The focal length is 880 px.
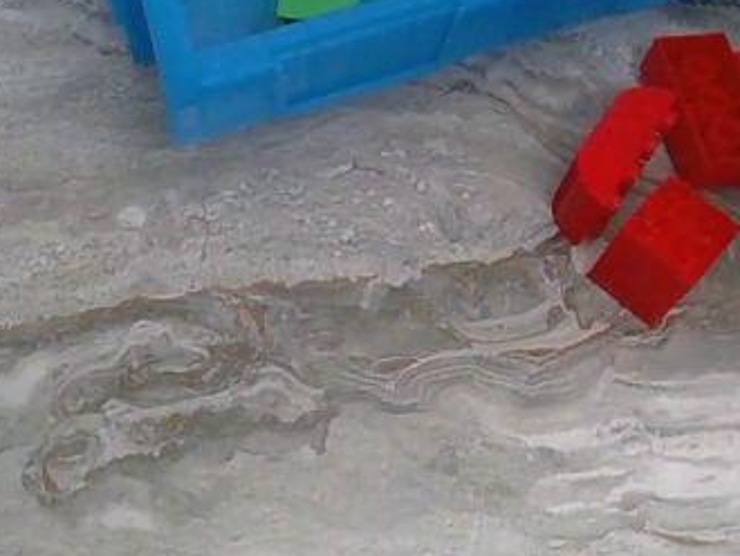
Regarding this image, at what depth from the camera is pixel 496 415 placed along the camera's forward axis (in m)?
0.32

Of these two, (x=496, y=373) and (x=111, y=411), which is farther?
(x=496, y=373)

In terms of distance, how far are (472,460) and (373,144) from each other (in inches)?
5.31

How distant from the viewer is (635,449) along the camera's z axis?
0.32 metres

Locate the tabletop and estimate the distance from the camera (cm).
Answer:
(153,447), 29.5 cm

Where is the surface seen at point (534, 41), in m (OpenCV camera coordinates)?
(0.072, -0.104, 0.397)

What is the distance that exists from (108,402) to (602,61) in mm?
256

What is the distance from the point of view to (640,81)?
394 millimetres

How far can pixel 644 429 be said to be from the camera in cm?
31.9

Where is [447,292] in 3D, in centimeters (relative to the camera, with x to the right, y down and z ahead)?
(2.9, 0.6, 33.5)

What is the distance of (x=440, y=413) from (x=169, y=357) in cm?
9.9

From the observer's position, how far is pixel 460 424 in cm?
31.2

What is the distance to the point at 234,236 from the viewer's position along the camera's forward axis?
0.34 meters

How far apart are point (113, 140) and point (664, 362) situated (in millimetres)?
230

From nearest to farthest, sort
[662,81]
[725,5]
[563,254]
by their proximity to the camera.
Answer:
[563,254]
[662,81]
[725,5]

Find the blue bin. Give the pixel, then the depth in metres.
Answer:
(333, 25), 0.315 metres

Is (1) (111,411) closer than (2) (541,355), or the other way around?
(1) (111,411)

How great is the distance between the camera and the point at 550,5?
1.154ft

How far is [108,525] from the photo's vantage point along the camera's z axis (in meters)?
0.28
